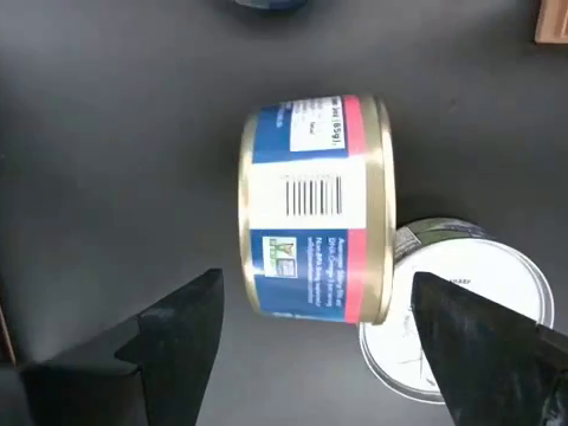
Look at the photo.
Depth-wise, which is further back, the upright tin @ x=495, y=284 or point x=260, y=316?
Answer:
Point x=260, y=316
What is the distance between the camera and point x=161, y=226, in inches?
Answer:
7.9 in
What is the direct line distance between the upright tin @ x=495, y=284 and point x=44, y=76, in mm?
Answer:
228 mm
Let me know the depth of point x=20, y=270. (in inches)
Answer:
8.3 in
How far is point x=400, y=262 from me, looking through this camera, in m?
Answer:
0.169 m
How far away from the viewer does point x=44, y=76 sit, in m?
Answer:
0.177 m
